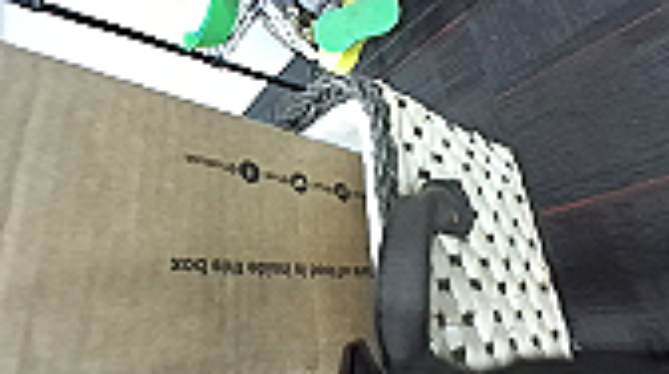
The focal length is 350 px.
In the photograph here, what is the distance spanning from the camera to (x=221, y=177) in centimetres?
20.9

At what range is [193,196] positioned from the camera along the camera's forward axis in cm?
19.6

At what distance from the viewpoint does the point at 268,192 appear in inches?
8.90

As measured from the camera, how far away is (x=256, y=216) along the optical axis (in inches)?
8.53

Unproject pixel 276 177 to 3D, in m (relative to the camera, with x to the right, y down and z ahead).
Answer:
(-0.032, -0.009, 0.233)

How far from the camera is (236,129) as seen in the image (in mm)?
226

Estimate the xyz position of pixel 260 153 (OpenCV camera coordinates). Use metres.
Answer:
(-0.043, -0.025, 0.231)

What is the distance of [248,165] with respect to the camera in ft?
0.73

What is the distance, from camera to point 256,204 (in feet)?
0.72

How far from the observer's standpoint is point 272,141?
0.787 feet

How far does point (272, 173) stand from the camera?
232mm
